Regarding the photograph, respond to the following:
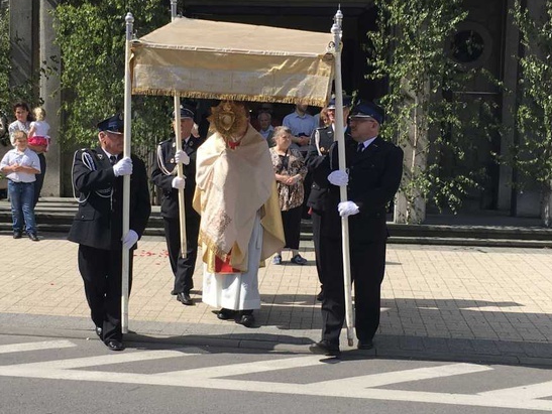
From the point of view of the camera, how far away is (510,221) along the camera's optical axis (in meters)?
15.4

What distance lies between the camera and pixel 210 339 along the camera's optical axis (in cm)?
782

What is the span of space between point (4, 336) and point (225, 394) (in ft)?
7.94

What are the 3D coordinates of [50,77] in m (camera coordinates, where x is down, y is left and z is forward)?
(-2.39, 4.12, 17.26)

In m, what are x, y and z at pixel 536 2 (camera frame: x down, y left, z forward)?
(-3.23, -4.10, 15.04)

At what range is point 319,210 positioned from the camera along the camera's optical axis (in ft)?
25.5

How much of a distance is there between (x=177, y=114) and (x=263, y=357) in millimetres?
2437

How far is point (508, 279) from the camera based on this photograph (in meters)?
10.9

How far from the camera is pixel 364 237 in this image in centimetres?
757

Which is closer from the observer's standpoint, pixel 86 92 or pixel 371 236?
pixel 371 236

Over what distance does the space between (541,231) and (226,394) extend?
8335mm

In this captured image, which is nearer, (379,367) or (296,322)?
(379,367)

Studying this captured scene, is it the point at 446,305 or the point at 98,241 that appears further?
the point at 446,305

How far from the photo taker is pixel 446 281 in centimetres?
1063

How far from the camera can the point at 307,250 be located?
41.4 ft

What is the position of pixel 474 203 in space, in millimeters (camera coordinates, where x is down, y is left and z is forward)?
(-55, -3645, 17441)

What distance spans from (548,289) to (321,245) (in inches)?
143

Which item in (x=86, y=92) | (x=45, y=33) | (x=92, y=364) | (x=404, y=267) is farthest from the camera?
(x=45, y=33)

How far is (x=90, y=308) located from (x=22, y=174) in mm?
5638

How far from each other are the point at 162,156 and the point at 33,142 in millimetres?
4989

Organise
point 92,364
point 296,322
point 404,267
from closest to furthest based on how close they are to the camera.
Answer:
point 92,364
point 296,322
point 404,267

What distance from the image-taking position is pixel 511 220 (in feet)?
51.4

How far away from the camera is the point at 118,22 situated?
13623 millimetres
